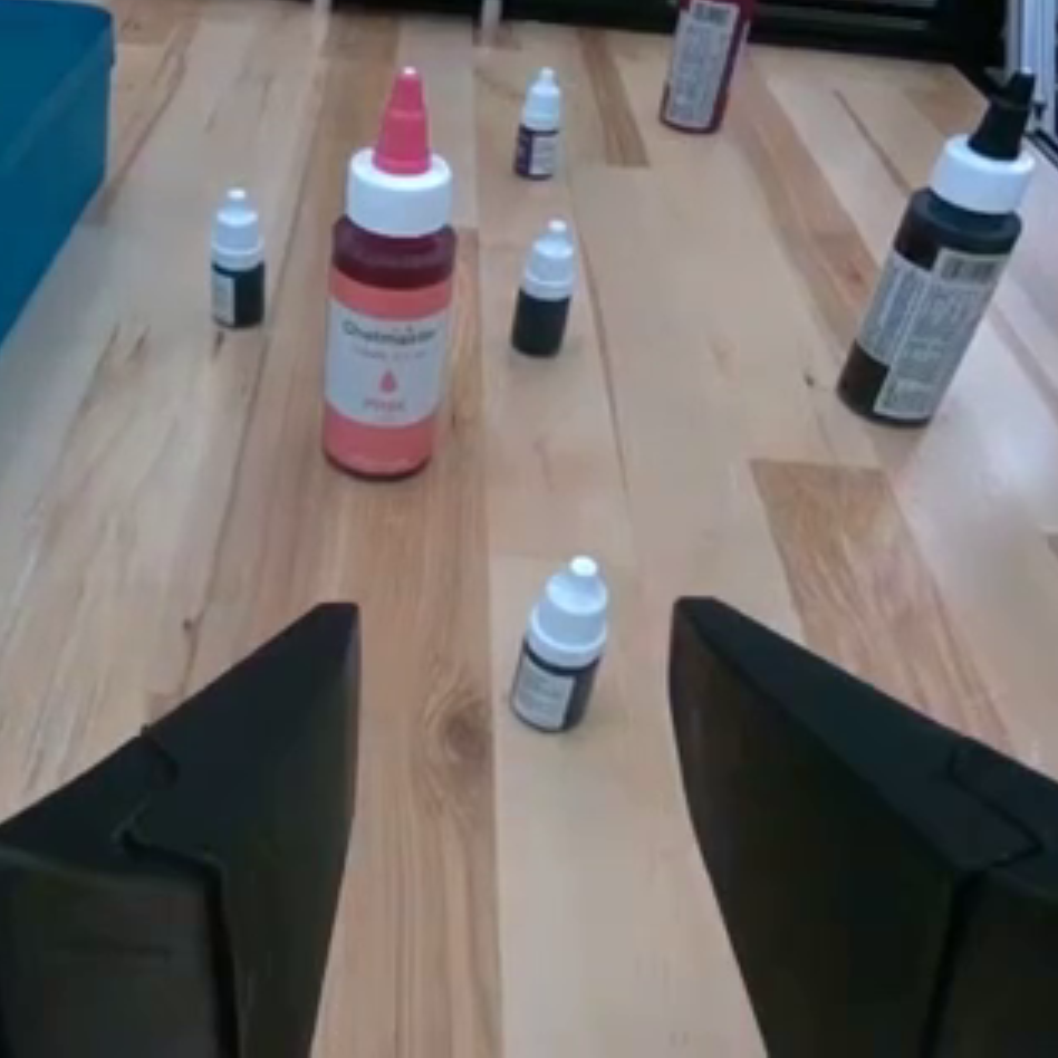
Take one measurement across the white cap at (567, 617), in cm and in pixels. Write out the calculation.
True size ~ 2.5 cm
Opposite edges: (563, 663), (572, 560)
Size in the image = sqrt((572 - 563)**2 + (663 - 560)**2) = 103 px
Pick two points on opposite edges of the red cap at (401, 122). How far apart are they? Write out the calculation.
True size ~ 2.6 cm
Opposite edges: (401, 71), (401, 172)
Size in the image = 172 - 71 = 101 px
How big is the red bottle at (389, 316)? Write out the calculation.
True size ~ 11.8 cm
Opposite edges: (380, 477), (404, 73)
Size in the image = sqrt((404 - 380)**2 + (477 - 73)**2) = 405 px
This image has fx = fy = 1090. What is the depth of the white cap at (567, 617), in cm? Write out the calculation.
Depth = focal length * true size / size in the image = 1090 * 2.5 / 103 = 26.5 cm
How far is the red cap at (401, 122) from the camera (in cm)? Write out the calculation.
Depth = focal length * true size / size in the image = 1090 * 2.6 / 101 = 28.1 cm
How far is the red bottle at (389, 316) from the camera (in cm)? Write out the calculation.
Depth = focal length * true size / size in the image = 1090 * 11.8 / 405 = 31.8 cm
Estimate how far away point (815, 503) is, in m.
0.35
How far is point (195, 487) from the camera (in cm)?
32.8
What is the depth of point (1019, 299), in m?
0.47
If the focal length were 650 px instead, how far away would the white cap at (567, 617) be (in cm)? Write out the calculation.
Depth = focal length * true size / size in the image = 650 * 2.5 / 103 = 15.8 cm
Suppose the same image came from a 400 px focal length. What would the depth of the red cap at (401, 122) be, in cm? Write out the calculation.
Depth = focal length * true size / size in the image = 400 * 2.6 / 101 = 10.3 cm
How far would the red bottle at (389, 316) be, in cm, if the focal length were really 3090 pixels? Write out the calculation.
Depth = focal length * true size / size in the image = 3090 * 11.8 / 405 = 90.0 cm
